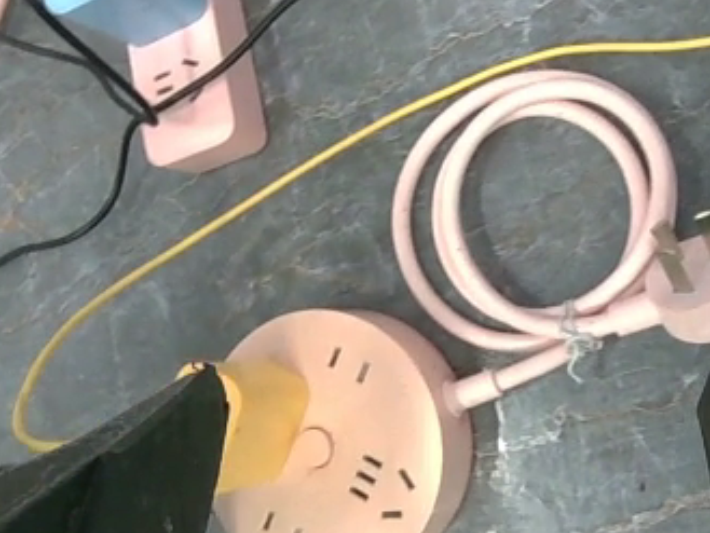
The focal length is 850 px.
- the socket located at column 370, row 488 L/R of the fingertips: Left.
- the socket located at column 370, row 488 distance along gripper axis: 5 centimetres.
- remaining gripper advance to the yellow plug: 8 centimetres.
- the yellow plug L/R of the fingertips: Left.
